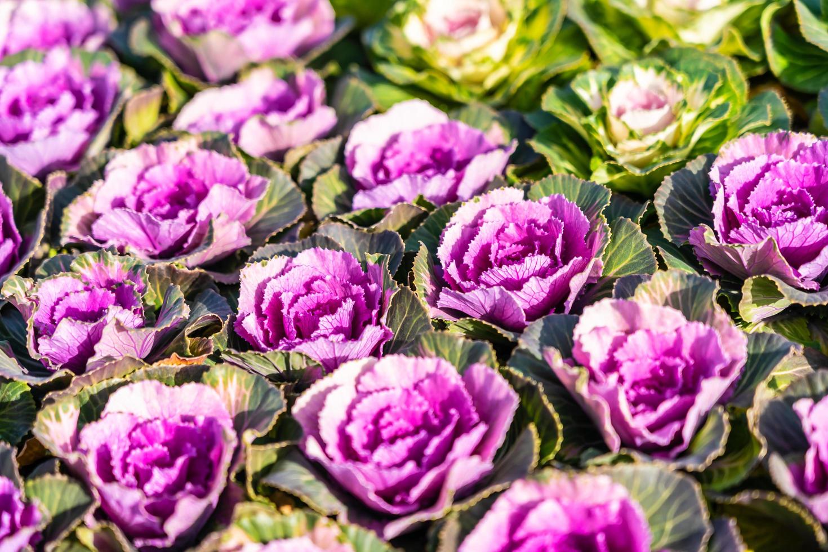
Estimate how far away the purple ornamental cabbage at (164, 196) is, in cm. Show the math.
Endpoints: (67, 206), (251, 244)
Actual size: about 14.3 cm
Apparent size = sqrt((251 - 67)^2 + (244 - 206)^2) = 188 px
Focal length: about 1950 px
Distance from the camera = focal length * actual size / apparent size = 1950 * 14.3 / 188 = 148.3 cm
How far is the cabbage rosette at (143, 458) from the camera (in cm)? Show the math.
Endpoints: (35, 425), (274, 425)
Actual size: about 16.1 cm
Apparent size = 274 - 35 = 239 px
Distance from the camera = focal length * actual size / apparent size = 1950 * 16.1 / 239 = 131.4 cm
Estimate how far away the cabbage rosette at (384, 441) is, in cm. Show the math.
Endpoints: (264, 483), (498, 372)
Actual size: about 17.2 cm
Apparent size = sqrt((498 - 264)^2 + (483 - 372)^2) = 259 px
Distance from the camera = focal length * actual size / apparent size = 1950 * 17.2 / 259 = 129.5 cm
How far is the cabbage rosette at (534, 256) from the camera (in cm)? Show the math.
Endpoints: (421, 303), (631, 221)
Actual size: about 16.1 cm
Apparent size = sqrt((631 - 421)^2 + (303 - 221)^2) = 225 px
Distance from the camera = focal length * actual size / apparent size = 1950 * 16.1 / 225 = 139.5 cm
